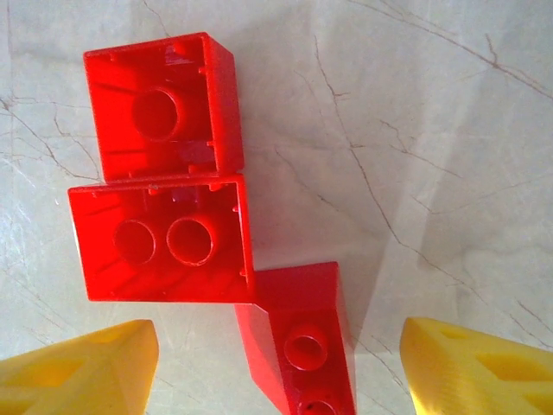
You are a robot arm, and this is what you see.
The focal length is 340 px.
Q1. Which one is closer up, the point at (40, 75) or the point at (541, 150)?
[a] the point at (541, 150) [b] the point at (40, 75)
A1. a

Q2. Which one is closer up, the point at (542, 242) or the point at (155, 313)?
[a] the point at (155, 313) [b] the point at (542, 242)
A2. b

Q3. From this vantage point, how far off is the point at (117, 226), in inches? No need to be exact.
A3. 3 inches

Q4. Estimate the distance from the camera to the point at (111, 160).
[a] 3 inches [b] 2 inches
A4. a

